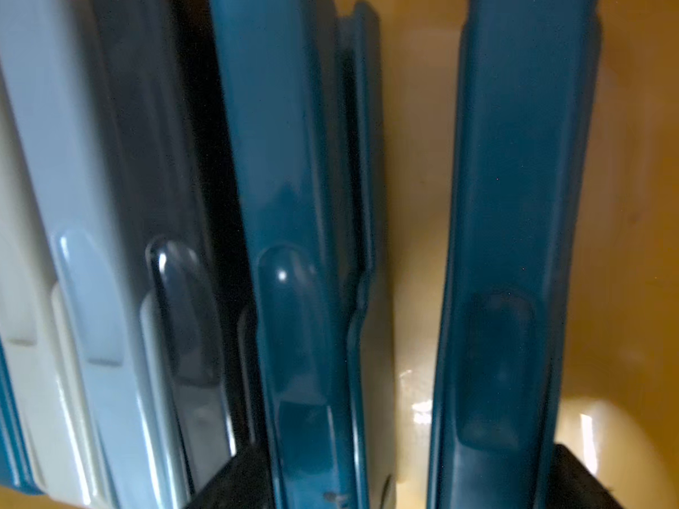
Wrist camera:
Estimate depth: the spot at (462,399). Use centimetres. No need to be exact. I'd estimate 7 centimetres.
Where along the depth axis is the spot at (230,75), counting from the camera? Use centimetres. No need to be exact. The camera is 8 centimetres from the spot at (230,75).
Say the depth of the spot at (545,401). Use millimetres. 71 millimetres, roughly.
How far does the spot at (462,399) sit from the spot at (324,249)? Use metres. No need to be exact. Best guess: 0.04 metres.
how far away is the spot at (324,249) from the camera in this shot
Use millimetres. 79 millimetres from the camera.
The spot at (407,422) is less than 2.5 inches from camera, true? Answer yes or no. No.
